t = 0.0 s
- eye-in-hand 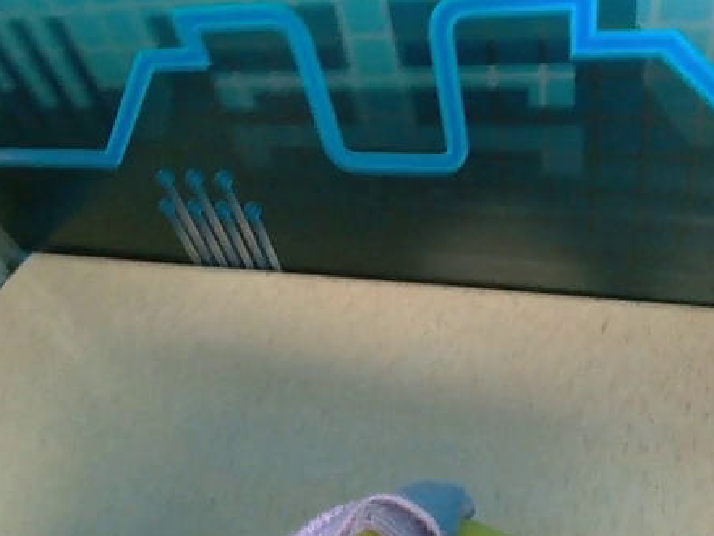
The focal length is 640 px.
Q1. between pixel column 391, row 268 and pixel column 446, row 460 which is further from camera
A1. I think pixel column 391, row 268.

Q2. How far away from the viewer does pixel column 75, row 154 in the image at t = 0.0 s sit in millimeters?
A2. Estimated at 721 mm.

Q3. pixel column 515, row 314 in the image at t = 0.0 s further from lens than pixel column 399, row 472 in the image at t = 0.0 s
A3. Yes

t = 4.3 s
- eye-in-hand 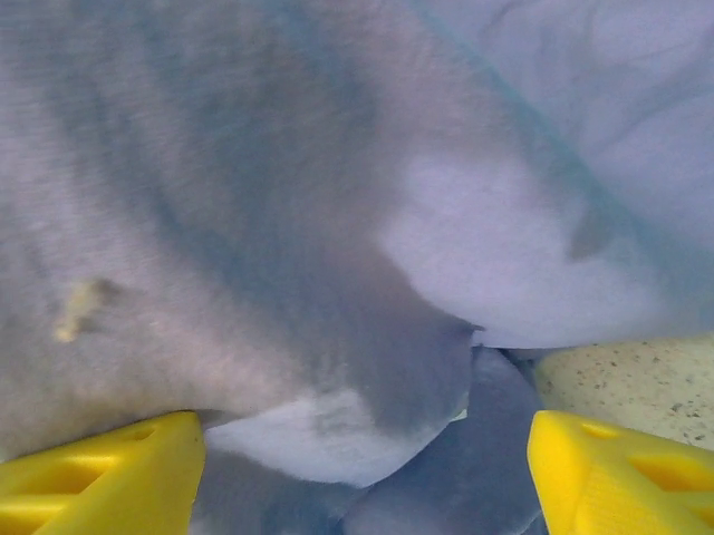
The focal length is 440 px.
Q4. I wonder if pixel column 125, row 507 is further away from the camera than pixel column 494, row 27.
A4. No

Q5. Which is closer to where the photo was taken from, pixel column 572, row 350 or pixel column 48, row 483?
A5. Looks like pixel column 48, row 483.

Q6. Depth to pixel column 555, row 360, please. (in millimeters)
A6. Somewhere near 240 mm.

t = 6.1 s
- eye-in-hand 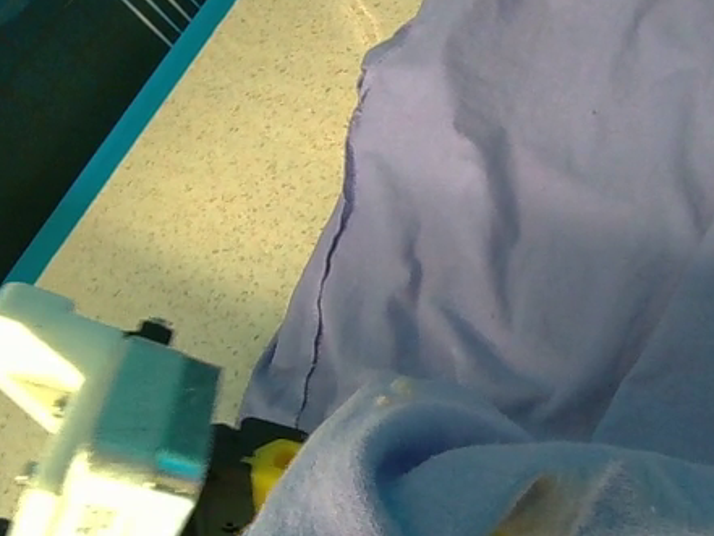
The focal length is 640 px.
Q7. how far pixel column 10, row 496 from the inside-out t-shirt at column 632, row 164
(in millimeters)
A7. That's roughly 494 mm.

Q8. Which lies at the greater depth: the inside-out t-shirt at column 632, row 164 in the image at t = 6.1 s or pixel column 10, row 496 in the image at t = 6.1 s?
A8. Pixel column 10, row 496 in the image at t = 6.1 s, it's more distant.

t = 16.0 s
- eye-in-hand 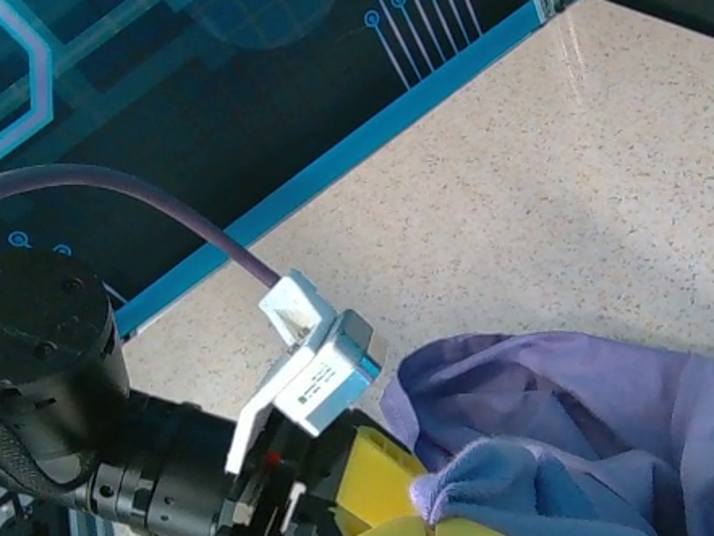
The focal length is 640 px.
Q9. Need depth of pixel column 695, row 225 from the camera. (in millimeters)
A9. It's roughly 456 mm from the lens.

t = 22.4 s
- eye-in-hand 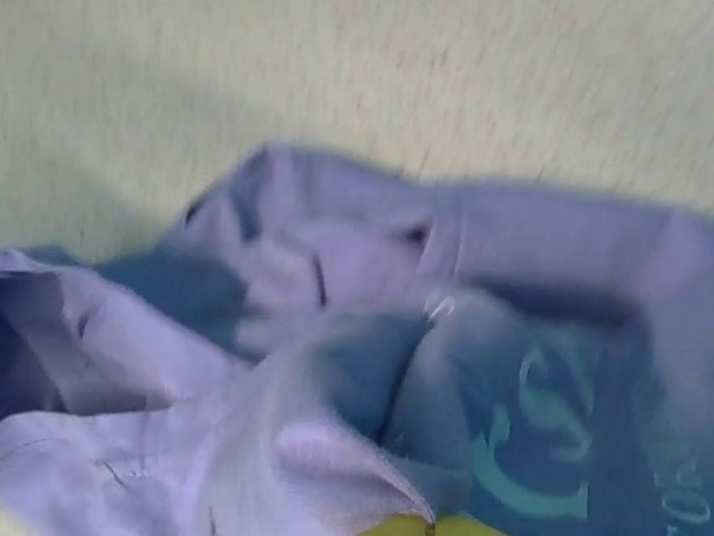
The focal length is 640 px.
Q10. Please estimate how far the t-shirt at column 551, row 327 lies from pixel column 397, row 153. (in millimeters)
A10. Straight line: 151 mm.

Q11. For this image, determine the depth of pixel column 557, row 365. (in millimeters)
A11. About 218 mm.

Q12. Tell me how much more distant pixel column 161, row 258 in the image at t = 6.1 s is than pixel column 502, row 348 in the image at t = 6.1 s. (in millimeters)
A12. Close to 211 mm.

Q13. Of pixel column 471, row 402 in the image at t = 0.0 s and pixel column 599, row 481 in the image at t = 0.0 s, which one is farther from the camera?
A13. Pixel column 471, row 402 in the image at t = 0.0 s is further away.

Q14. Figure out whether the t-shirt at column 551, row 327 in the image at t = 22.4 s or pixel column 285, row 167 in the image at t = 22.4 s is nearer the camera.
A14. The t-shirt at column 551, row 327 in the image at t = 22.4 s is the nearer one.

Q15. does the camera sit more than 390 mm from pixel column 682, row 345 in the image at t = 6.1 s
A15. No

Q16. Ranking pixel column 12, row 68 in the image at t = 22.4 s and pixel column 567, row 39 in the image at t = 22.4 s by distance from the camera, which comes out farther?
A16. I'd go with pixel column 12, row 68 in the image at t = 22.4 s.

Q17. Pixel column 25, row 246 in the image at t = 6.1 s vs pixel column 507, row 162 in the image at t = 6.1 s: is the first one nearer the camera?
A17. No

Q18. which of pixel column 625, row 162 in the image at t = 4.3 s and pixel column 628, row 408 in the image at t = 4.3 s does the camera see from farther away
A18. Pixel column 625, row 162 in the image at t = 4.3 s is farther.

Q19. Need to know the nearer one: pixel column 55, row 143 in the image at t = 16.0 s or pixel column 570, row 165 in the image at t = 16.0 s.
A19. Pixel column 570, row 165 in the image at t = 16.0 s.

